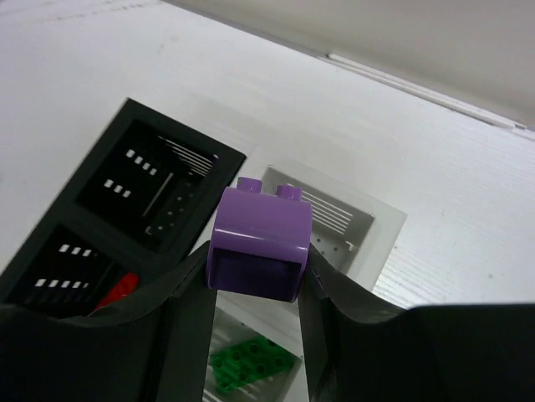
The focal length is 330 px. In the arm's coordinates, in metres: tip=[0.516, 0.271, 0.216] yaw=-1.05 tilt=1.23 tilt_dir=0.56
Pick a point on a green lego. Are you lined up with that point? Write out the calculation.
Green lego: at (247, 362)
Where the gripper would land, going straight down: (257, 246)
Gap right in the picture ≈ -0.032 m
Gap up in the picture ≈ -0.062 m
Picture right, in the arm's axes = (cos(yaw), sin(yaw)) = (cos(-1.05), sin(-1.05)) = (0.498, -0.867)
Picture up, in the arm's axes = (-sin(yaw), cos(yaw)) = (0.867, 0.498)
Move = gap right · picture right + gap up · picture up = -0.032 · (0.498, -0.867) + (-0.062) · (0.867, 0.498) = (-0.070, -0.003) m
New position = tip + move = (0.516, 0.271) + (-0.070, -0.003) = (0.446, 0.268) m
Length of the move = √((-0.070)² + (-0.003)²) = 0.070 m
Lined up (within 0.02 m)? 0.070 ≥ 0.02, so no
